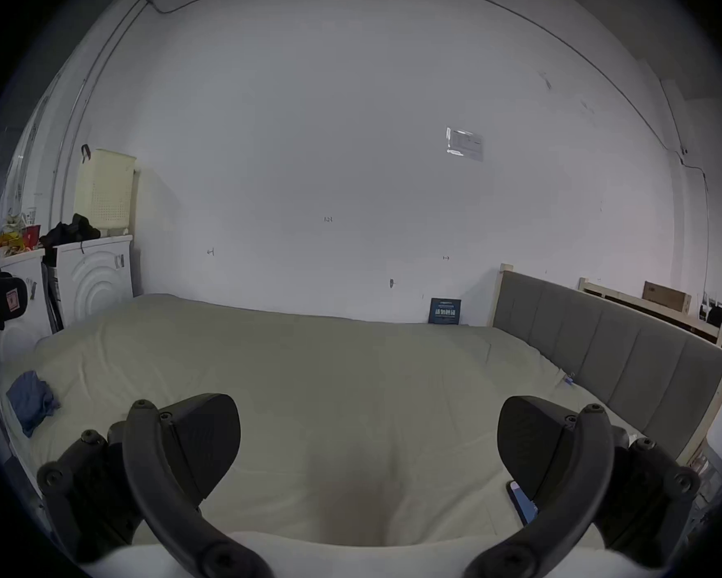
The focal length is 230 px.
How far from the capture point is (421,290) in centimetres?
116.6

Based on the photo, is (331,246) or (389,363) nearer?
(389,363)

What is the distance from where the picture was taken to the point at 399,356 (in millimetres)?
764

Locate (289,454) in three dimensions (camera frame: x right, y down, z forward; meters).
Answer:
(-0.135, 0.304, 0.348)

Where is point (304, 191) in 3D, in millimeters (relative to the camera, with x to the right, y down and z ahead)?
(-277, -466, 1043)

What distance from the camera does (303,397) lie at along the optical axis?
516mm

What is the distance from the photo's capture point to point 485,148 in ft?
3.304

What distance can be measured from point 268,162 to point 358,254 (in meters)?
0.655

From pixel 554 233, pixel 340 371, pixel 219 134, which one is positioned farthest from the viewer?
pixel 554 233

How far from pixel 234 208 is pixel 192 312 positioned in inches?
21.79

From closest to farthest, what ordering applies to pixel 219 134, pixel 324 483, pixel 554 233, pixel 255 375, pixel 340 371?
pixel 324 483, pixel 255 375, pixel 340 371, pixel 219 134, pixel 554 233

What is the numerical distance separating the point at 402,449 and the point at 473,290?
1.000 meters

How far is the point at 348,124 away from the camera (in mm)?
972

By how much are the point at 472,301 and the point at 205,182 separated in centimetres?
160.7

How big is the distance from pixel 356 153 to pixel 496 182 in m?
0.771

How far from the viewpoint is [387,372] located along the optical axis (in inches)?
26.05

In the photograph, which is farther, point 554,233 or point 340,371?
point 554,233

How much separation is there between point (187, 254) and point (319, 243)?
0.790 metres

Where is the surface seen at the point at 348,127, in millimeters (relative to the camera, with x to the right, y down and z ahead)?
(-72, -796, 976)

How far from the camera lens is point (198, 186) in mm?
1005

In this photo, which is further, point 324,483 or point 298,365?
point 298,365

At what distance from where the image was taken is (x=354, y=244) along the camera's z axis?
3.631 feet

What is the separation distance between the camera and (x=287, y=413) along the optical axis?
45.5cm
